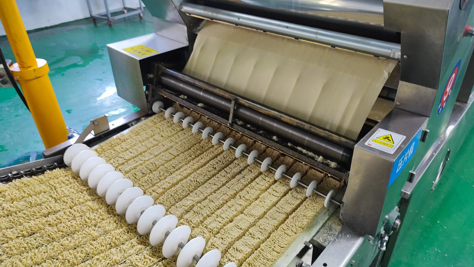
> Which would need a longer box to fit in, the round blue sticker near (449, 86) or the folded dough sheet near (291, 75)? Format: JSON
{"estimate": "folded dough sheet"}
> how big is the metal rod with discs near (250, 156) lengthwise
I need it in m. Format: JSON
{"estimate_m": 0.78}
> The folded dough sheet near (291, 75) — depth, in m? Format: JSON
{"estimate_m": 1.53}
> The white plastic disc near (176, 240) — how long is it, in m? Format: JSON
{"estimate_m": 0.11}
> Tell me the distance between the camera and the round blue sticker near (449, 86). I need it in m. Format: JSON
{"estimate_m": 1.27}
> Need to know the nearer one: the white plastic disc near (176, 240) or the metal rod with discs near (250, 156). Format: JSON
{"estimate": "white plastic disc"}
